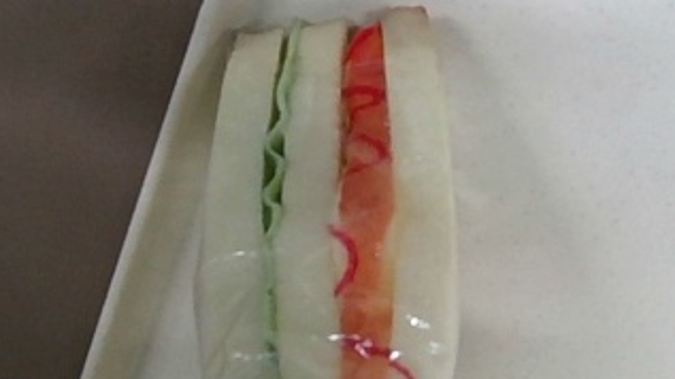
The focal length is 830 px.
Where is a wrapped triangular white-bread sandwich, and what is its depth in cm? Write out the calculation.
Position in the image: (324, 269)
Edge pixels: (196, 328), (458, 328)
Apparent size = 458 - 196 = 262 px
Actual size: about 4.5 cm
Distance from the camera = focal length * actual size / apparent size = 830 * 4.5 / 262 = 14.3 cm
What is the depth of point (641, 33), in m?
0.201
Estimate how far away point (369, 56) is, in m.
0.168
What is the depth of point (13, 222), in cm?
21.8
